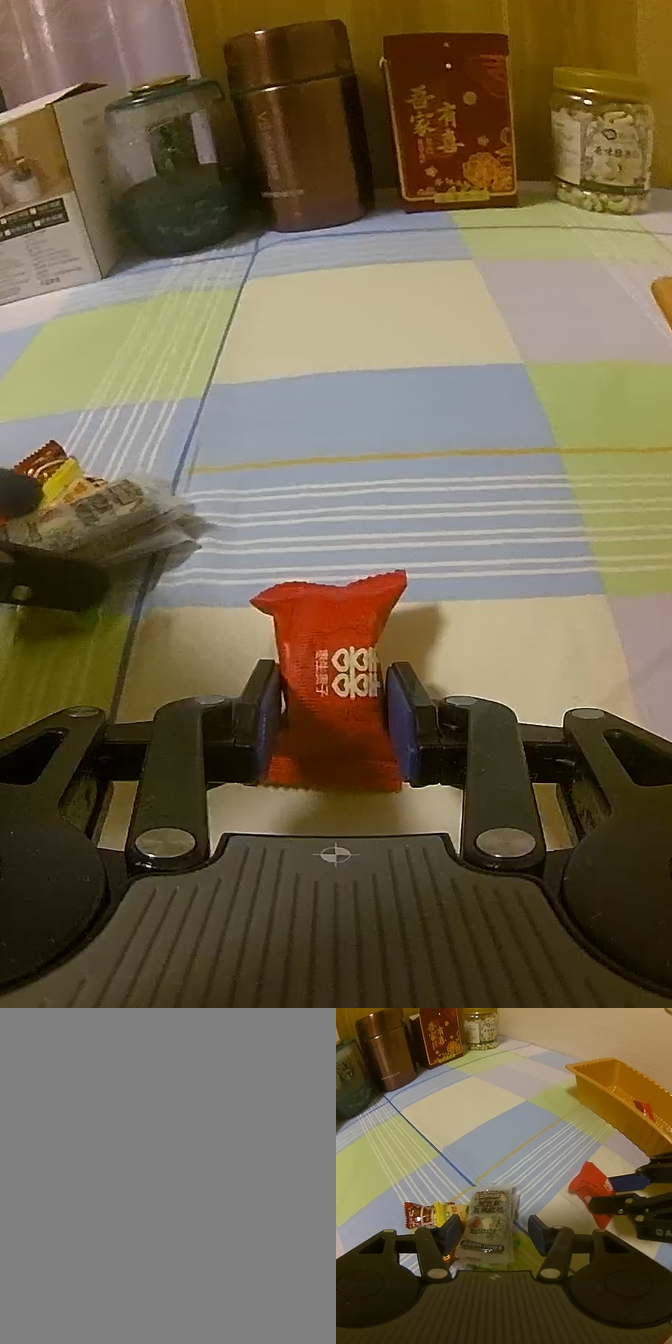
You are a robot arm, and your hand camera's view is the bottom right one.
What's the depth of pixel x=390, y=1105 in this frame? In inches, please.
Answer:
12.8 in.
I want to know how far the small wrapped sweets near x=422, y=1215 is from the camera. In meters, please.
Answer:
0.182 m.
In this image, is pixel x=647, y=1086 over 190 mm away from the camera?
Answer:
Yes.
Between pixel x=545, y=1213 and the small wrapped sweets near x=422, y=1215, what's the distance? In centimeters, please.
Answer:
12.9 cm.
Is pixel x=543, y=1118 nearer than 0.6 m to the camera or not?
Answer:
Yes.
